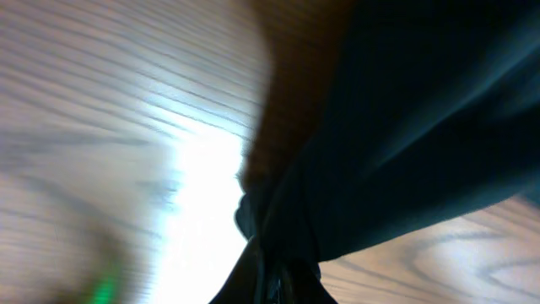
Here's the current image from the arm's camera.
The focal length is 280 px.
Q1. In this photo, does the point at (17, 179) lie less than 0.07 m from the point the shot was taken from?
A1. no

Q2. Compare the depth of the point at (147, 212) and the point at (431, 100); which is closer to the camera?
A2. point at (431, 100)

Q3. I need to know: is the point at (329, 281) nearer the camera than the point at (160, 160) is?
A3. no

